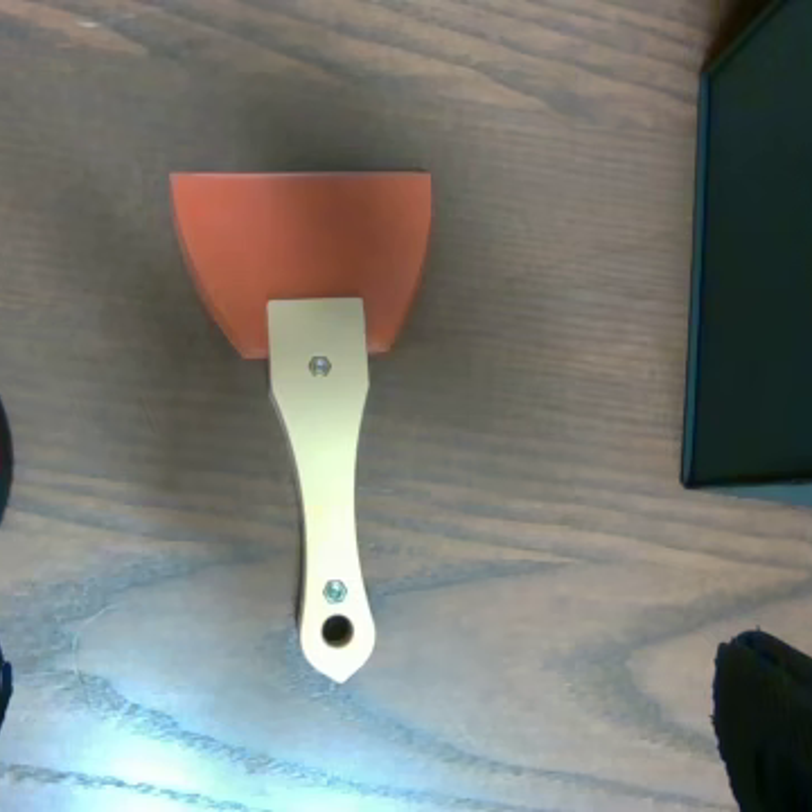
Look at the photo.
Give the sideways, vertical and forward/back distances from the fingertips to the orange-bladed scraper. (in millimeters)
21 millimeters to the left, 10 millimeters up and 194 millimeters forward
